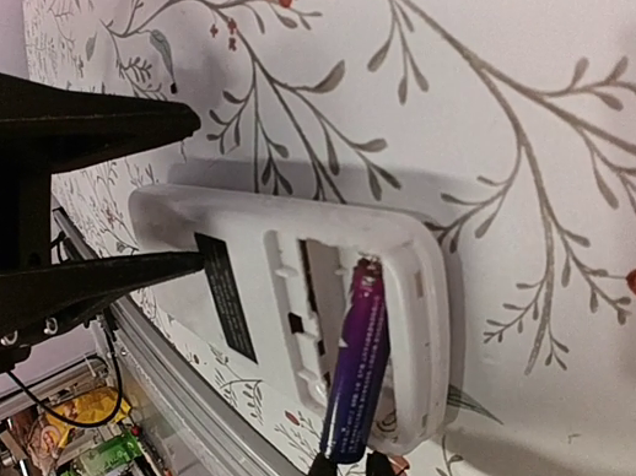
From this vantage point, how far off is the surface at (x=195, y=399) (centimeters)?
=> 25.5 cm from the camera.
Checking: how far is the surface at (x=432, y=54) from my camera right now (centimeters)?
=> Its depth is about 6.3 cm.
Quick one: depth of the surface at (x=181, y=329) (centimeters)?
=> Approximately 21.9 cm.
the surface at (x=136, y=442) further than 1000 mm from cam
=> no
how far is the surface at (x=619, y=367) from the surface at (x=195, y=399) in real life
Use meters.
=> Somewhere around 0.254 m.
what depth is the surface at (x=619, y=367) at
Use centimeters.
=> 5.4 cm or so.
